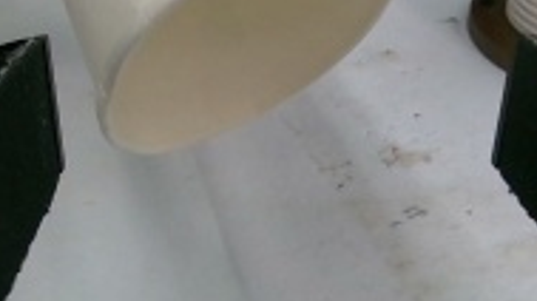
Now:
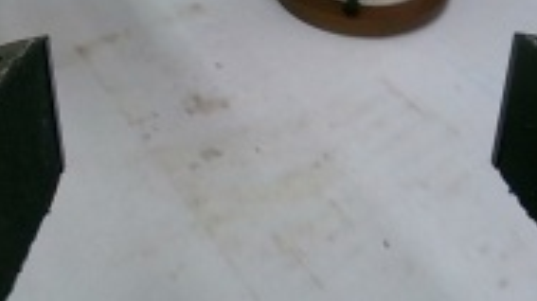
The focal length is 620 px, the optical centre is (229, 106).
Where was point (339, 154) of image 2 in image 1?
out of view
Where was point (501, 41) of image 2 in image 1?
out of view
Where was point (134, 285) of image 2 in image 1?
out of view
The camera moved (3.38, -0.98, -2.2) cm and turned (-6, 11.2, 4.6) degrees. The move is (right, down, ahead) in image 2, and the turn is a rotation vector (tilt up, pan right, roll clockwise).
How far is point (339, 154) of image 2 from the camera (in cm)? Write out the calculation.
Match in image 1: out of view, so can't triangulate
Depth ≈ 27.5 cm
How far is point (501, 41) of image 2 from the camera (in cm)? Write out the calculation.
Match in image 1: out of view, so can't triangulate
Depth ≈ 33.2 cm
